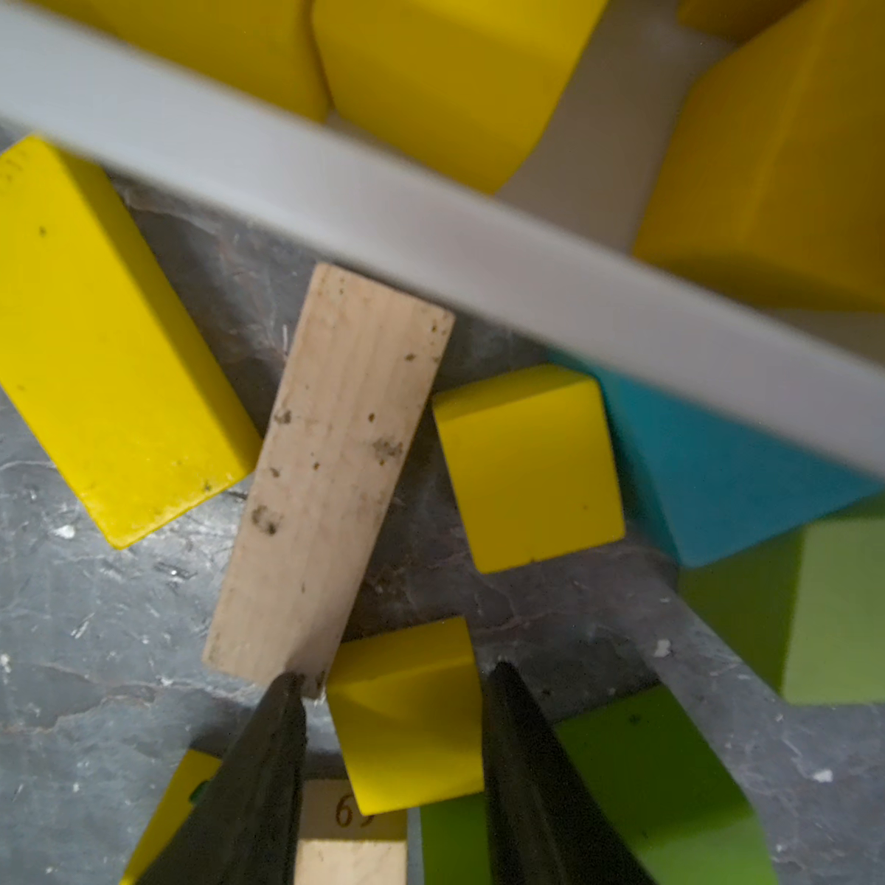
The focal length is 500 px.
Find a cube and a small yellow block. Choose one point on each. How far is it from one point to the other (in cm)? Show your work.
Cube: at (850, 610), depth ≈ 7.5 cm
Small yellow block: at (403, 686), depth ≈ 9.6 cm
Gap across the image ≈ 7.1 cm
Depth gap = 9.6 - 7.5 = 2.1 cm
Total distance = √(gap across the image² + depth gap²) = √(7.1² + 2.1²) = 7.4 cm
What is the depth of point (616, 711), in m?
0.110
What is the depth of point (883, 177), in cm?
6.1
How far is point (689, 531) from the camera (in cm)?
7.3
